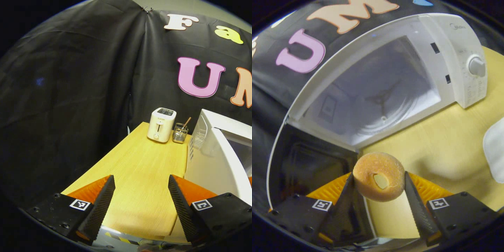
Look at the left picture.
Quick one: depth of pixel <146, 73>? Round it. Roughly 71 centimetres from the viewpoint.
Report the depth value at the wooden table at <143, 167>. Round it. Close to 40 centimetres.
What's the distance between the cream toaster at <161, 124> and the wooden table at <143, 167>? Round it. 26 centimetres or so.
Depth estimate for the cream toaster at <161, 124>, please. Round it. 53 centimetres from the camera.
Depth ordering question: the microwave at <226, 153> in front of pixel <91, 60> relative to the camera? Yes.
